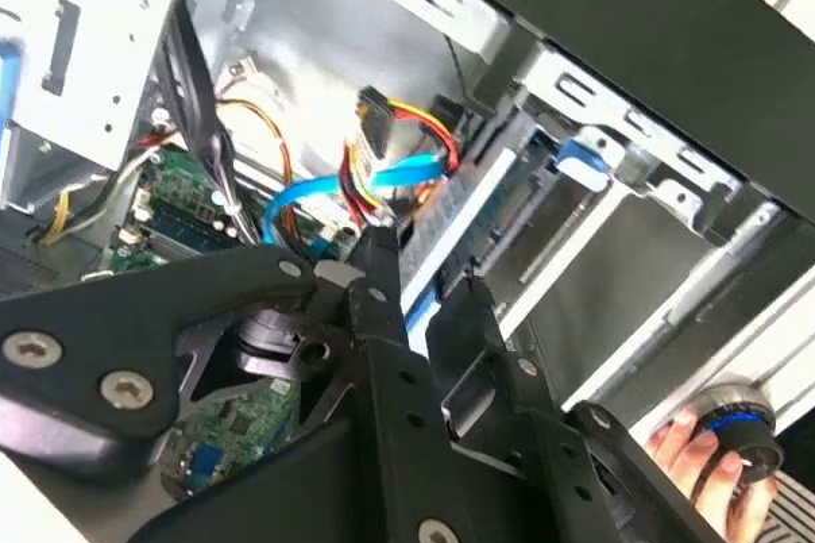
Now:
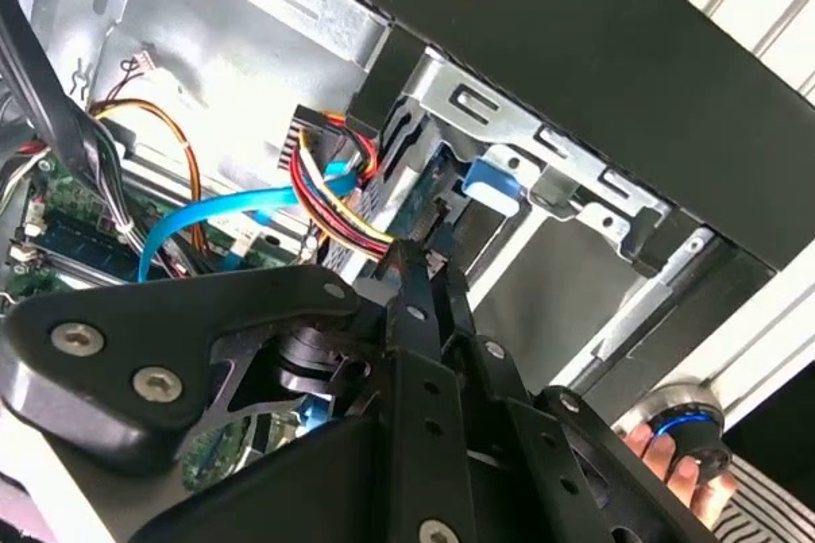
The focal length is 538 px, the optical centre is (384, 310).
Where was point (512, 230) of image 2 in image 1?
[594, 205]
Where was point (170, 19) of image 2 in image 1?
[273, 29]
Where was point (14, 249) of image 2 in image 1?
[123, 232]
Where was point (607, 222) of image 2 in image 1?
[681, 198]
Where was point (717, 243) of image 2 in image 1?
[783, 217]
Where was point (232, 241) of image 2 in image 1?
[321, 226]
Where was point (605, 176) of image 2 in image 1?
[683, 153]
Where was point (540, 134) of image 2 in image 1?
[629, 115]
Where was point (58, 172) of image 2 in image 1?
[166, 164]
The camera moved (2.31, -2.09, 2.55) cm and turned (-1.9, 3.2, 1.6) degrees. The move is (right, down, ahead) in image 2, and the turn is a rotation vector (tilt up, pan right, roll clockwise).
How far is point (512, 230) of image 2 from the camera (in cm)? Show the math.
Match in image 1: (594, 205)
Lens distortion: small
Without the rotation = (594, 205) rotated by (1.9, -3.2, -1.6) degrees = (558, 183)
Parallax in y = 183 − 230 = -47 px
Pixels from centre = 183 − 310 = -127 px
Depth = (focal length × move down − pixels from centre × move ahead) / parallax = (538 × (-2.09) − (-127) × 2.55) / (-47) = (-1124.42 − (-323.85)) / (-47) = -800.57 / (-47) = 17.0 cm
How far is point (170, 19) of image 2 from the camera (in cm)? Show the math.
Match in image 1: (273, 29)
Lens distortion: small
Without the rotation = (273, 29) rotated by (1.9, -3.2, -1.6) degrees = (231, 6)
Parallax in x = 231 − 170 = 61 px
Pixels from centre = 231 − 384 = -153 px
Depth = (focal length × move right − pixels from centre × move ahead) / parallax = (538 × 2.31 − (-153) × 2.55) / 61 = (1242.78 − (-390.15)) / 61 = 1632.93 / 61 = 26.8 cm
